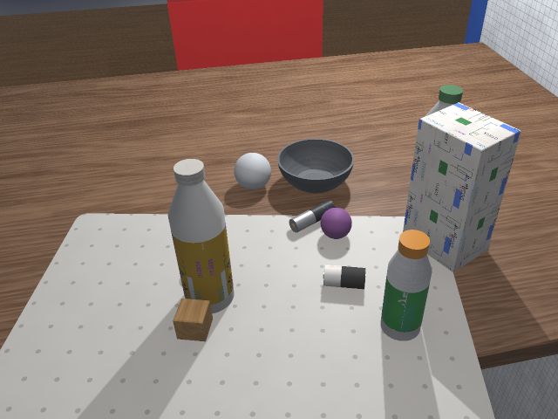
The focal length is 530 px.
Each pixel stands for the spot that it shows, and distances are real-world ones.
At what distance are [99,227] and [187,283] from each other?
0.226 m

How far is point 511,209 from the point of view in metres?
0.758

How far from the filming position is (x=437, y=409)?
51.3 centimetres

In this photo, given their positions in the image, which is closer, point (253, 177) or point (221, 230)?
point (221, 230)

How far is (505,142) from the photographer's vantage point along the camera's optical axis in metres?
0.571

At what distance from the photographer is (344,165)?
824 mm

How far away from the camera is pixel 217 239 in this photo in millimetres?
564

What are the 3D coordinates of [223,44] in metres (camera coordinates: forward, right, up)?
(2.079, -0.218, 0.647)

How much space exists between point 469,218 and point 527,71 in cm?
67.8

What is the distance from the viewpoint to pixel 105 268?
2.264 ft

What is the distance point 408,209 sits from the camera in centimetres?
68.6

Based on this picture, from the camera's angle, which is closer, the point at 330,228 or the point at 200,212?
the point at 200,212

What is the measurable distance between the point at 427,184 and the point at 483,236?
0.339ft

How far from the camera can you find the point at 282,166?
0.819 meters

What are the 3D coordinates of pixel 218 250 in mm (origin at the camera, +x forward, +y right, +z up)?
(573, -66, -44)

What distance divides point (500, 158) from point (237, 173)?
37.5 centimetres
